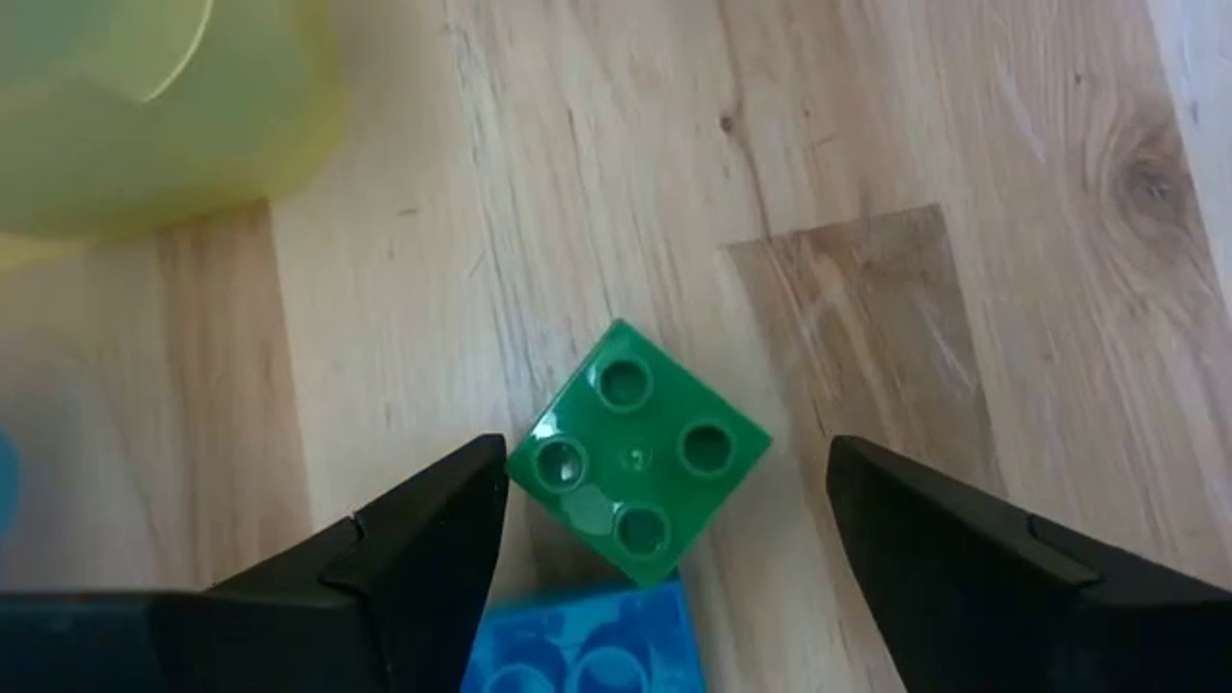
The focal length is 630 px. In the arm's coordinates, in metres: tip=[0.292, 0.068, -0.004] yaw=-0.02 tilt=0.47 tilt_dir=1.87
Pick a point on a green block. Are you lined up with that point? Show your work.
Green block: at (636, 455)
Going straight down, the gripper lands at: (678, 460)
Offset right in the image ≈ -0.005 m
Offset up in the image ≈ 0.002 m
Image right, in the arm's axes = (cos(yaw), sin(yaw)) = (cos(-0.02), sin(-0.02)) = (1.000, -0.020)
Image up, in the arm's axes = (-sin(yaw), cos(yaw)) = (0.020, 1.000)
Move = offset right * image right + offset up * image up = -0.005 * (1.000, -0.020) + 0.002 * (0.020, 1.000) = (-0.005, 0.002) m
New position = tip + move = (0.292, 0.068) + (-0.005, 0.002) = (0.287, 0.070) m
Length of the move = sqrt((-0.005)^2 + 0.002^2) = 0.005 m
Lined up (within 0.02 m)? 0.005 < 0.02, so yes
